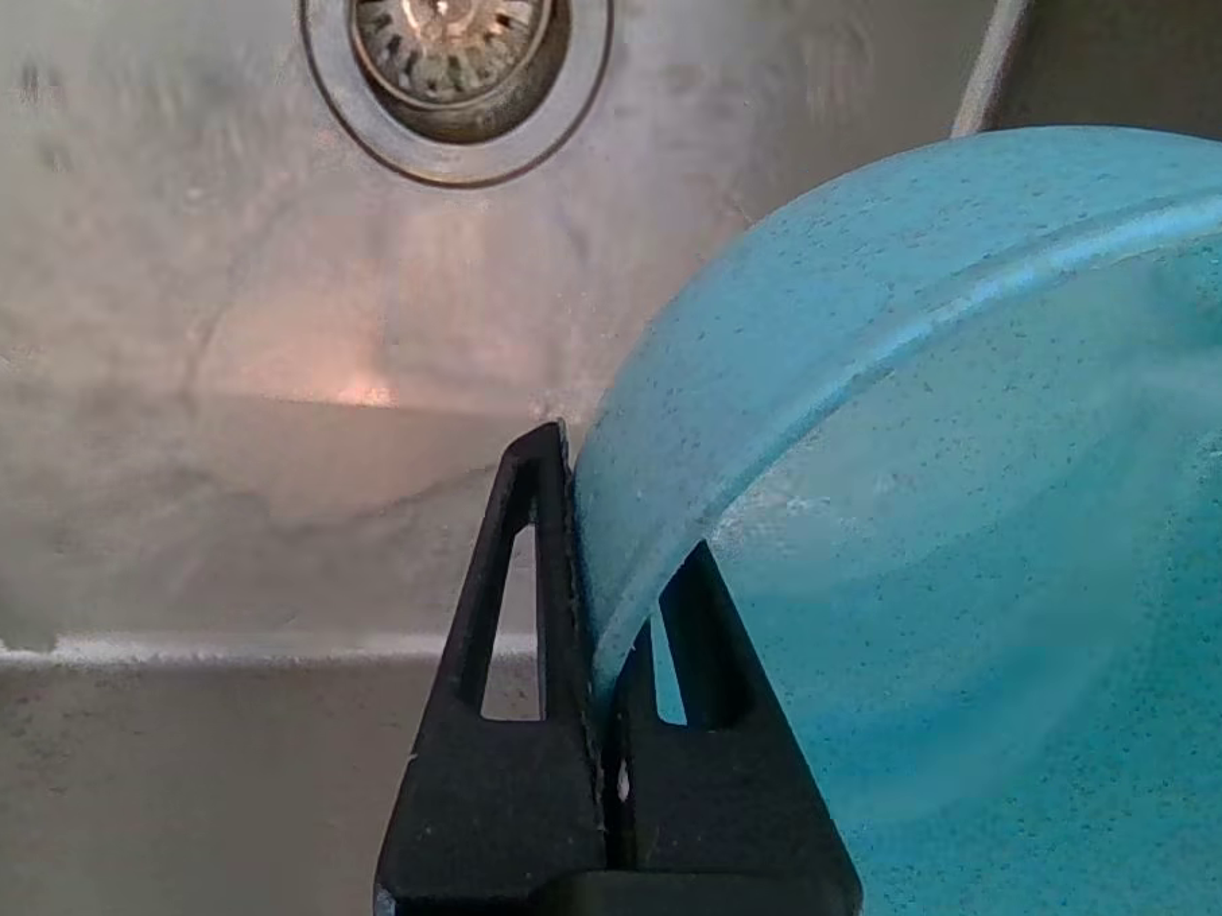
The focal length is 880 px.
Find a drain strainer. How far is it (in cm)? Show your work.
Position in the image: (458, 78)
Edge pixels: (324, 92), (592, 92)
Apparent size = 592 − 324 = 268 px
Physical size ≈ 10.6 cm
Distance = focal length × physical size / apparent size = 880 × 10.6 / 268 = 34.8 cm
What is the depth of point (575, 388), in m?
0.396
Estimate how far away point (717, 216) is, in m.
0.383
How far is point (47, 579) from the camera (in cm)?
35.4
